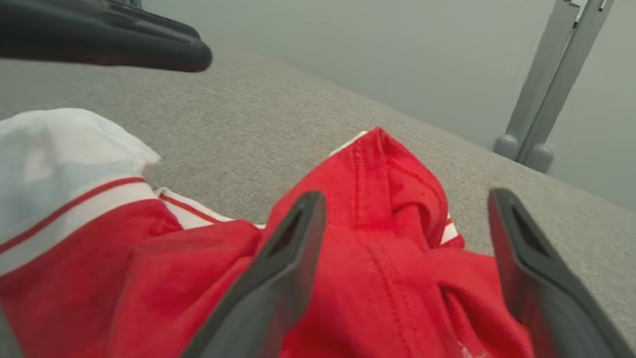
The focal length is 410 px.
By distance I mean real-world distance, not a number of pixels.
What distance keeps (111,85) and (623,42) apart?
61.0cm

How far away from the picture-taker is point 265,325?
0.074 m

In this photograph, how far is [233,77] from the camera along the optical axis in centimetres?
42.3

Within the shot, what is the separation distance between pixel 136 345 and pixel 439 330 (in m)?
0.093

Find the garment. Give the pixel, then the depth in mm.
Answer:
(375, 320), 123 mm

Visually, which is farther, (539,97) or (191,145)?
(539,97)

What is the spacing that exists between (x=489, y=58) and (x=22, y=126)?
58.4 centimetres

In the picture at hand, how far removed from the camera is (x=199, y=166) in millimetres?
301

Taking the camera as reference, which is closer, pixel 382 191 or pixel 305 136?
pixel 382 191

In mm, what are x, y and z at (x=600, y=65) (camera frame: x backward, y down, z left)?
(-524, -163, -402)

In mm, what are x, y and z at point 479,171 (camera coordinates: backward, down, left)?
(-335, -7, -137)

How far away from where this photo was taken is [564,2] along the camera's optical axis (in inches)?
20.13

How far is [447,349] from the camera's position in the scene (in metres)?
0.120

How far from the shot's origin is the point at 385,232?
6.96 inches

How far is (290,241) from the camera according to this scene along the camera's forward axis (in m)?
0.092

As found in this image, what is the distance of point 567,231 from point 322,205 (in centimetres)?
25.4

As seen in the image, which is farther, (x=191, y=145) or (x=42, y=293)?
(x=191, y=145)

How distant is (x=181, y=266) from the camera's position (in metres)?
0.175
